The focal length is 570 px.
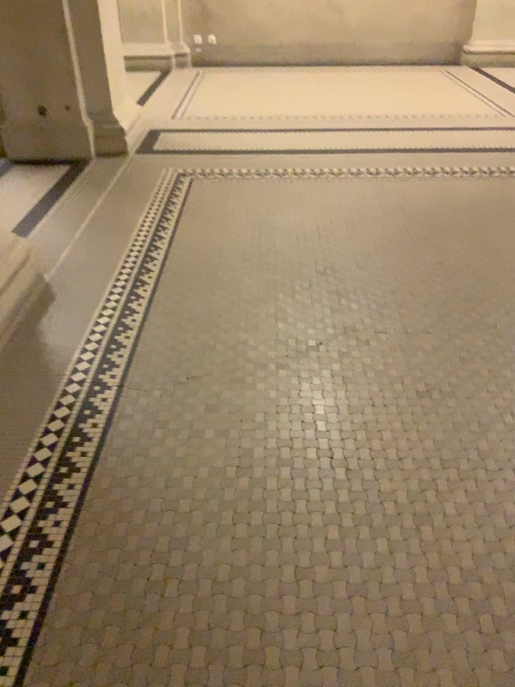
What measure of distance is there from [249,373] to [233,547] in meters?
0.72

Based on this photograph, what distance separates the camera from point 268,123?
15.9 feet

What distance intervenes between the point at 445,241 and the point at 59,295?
192cm

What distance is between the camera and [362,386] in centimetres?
195

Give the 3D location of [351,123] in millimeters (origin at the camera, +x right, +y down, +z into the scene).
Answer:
(796, -1781, 4754)

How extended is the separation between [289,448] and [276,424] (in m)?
0.12

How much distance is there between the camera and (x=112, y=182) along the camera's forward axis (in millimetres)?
3730

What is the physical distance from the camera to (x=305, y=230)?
3.05 meters

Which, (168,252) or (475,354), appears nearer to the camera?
(475,354)

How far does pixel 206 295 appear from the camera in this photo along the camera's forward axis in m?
2.49

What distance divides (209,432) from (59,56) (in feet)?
10.5

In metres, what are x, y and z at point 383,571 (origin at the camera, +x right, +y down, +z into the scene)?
(0.31, 0.57, 1.36)

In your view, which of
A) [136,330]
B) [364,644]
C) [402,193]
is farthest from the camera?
[402,193]

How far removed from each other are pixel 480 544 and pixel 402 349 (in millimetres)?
857

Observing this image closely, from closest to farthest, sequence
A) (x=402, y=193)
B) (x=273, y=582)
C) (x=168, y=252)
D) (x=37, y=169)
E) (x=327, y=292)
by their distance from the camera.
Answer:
(x=273, y=582)
(x=327, y=292)
(x=168, y=252)
(x=402, y=193)
(x=37, y=169)

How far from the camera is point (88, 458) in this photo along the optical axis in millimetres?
1681

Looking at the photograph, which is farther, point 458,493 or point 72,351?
point 72,351

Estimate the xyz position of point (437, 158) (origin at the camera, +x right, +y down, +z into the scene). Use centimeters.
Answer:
(131, -129, 412)

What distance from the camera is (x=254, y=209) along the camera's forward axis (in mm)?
3311

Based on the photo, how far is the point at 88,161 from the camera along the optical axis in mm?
4141

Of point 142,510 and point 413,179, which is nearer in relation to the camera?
point 142,510

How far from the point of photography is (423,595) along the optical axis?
4.30ft

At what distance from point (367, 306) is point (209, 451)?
1.04m
